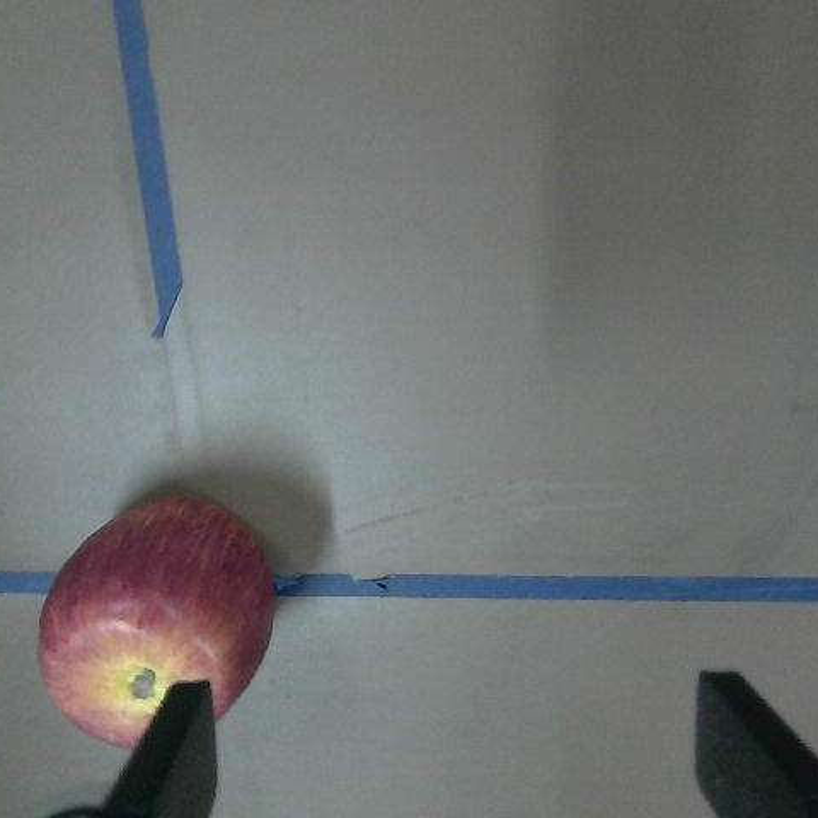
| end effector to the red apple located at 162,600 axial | 8 cm. |
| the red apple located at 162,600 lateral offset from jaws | 8 cm to the left. |
